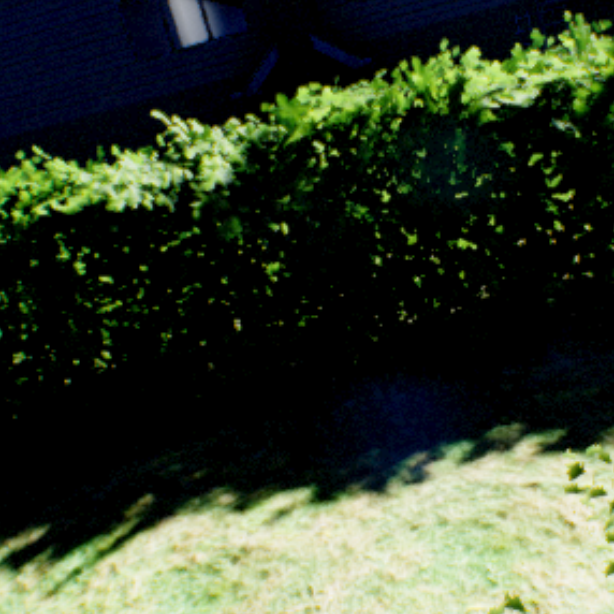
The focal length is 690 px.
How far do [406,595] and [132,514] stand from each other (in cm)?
235

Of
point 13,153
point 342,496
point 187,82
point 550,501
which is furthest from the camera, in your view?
point 13,153

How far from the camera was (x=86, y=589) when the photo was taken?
433 centimetres

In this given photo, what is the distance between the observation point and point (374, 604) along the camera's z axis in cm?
314

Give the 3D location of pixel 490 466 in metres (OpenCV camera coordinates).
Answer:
(1.09, 0.93, 3.90)

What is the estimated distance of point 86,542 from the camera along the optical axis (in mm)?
4875

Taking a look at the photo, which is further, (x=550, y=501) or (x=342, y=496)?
(x=342, y=496)

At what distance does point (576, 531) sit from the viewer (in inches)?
126

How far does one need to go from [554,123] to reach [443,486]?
8.60 ft

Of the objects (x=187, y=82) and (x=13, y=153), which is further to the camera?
(x=13, y=153)

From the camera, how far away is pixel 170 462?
213 inches

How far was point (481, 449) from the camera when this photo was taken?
4.11 metres

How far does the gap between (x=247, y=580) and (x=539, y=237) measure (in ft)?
10.6

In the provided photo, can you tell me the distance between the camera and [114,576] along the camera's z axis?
4.29m

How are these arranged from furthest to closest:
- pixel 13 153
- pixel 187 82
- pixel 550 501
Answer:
pixel 13 153 > pixel 187 82 > pixel 550 501

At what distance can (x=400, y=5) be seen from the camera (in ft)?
45.9

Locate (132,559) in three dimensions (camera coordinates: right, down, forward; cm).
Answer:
(-97, 148, 437)

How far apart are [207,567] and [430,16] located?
505 inches

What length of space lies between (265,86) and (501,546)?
13.1 meters

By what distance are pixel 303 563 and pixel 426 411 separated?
5.30 feet

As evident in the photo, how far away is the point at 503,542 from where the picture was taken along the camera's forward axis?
3.23 metres

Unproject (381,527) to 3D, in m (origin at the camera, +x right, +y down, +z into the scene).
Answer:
(0.43, 1.17, 3.69)
